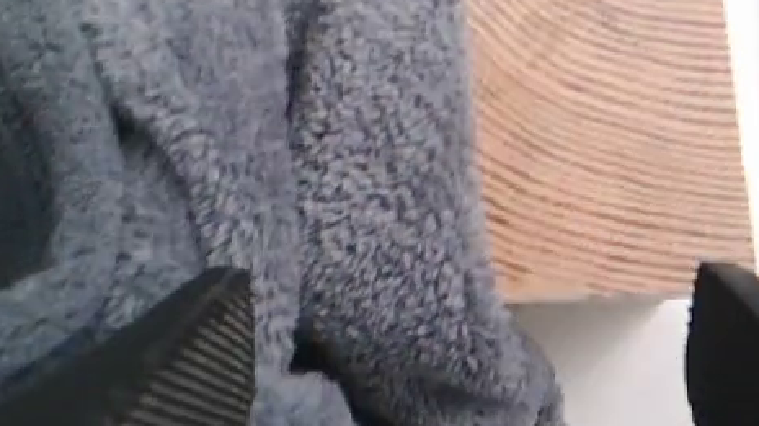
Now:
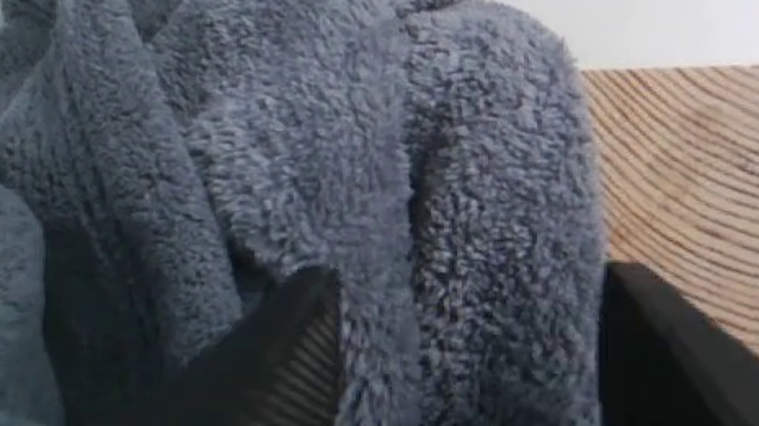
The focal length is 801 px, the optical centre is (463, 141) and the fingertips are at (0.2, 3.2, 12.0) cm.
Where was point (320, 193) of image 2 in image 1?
[192, 51]
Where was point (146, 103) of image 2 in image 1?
out of view
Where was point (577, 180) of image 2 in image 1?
[443, 37]
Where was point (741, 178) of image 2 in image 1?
[604, 35]
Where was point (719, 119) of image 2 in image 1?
out of view
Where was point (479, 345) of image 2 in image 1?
[348, 193]
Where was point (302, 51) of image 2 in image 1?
out of view
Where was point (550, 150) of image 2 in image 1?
[418, 11]
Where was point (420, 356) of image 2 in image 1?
[296, 206]
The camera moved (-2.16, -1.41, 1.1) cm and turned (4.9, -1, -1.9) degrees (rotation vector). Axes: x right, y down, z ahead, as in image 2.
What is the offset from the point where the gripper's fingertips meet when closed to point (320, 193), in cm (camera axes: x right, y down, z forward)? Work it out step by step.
Same point in image 1: (192, 51)
Lens distortion: small
Without the rotation = (192, 51) rotated by (-4.9, 1, 1.9) degrees = (211, 112)
Parallax in x = 211 - 320 = -109 px
Pixels from centre = 211 - 463 = -252 px
Depth = (focal length * move right - pixels from centre * move ahead) / parallax = (801 * (-2.16) - (-252) * 1.1) / (-109) = (-1730.16 - (-277.2)) / (-109) = -1452.96 / (-109) = 13.3 cm
Right of the camera = (x - centre x) * depth / focal length = (320 - 463) * 13.3 / 801 = -2.4 cm
Down from the camera = (y - centre y) * depth / focal length = (193 - 141) * 13.3 / 801 = 0.9 cm
Offset = (right, down, depth) - fingertips = (-2.4, 0.9, 13.3) - (0.2, 3.2, 12.0) = (-2.6, -2.3, 1.3) cm
Would closing now pinch that exact spot? no
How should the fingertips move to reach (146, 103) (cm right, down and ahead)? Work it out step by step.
Same point in image 1: out of view, so can't triangulate
Depth by eye: about 16.0 cm
Right of the camera = (x - centre x) * depth / focal length = (146 - 463) * 16.0 / 801 = -6.3 cm
Down from the camera = (y - centre y) * depth / focal length = (103 - 141) * 16.0 / 801 = -0.8 cm
Offset = (right, down, depth) - fingertips = (-6.3, -0.8, 16.0) - (0.2, 3.2, 12.0) = (-6.5, -4.0, 4.0) cm
Would closing now pinch that exact spot? no
